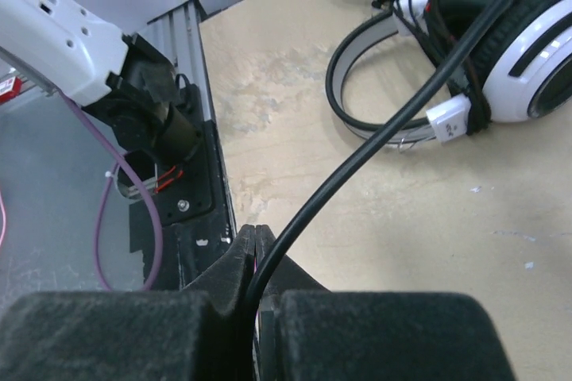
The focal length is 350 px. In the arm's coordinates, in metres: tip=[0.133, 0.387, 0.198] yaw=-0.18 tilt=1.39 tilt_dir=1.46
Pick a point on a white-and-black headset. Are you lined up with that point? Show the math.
White-and-black headset: at (523, 75)
Spot straight below the gripper: (337, 303)
Gap right in the picture ≈ 0.164 m
Gap up in the picture ≈ 0.134 m
Picture right, in the arm's axes = (cos(yaw), sin(yaw)) = (cos(-0.18), sin(-0.18)) = (0.984, -0.179)
Picture up, in the arm's axes = (-sin(yaw), cos(yaw)) = (0.179, 0.984)
Move = gap right · picture right + gap up · picture up = 0.164 · (0.984, -0.179) + 0.134 · (0.179, 0.984) = (0.185, 0.103) m
Goal = tip + move = (0.133, 0.387) + (0.185, 0.103) = (0.318, 0.490) m
Distance to move = √(0.185² + 0.103²) = 0.212 m
Lined up (within 0.02 m)? 0.212 ≥ 0.02, so no
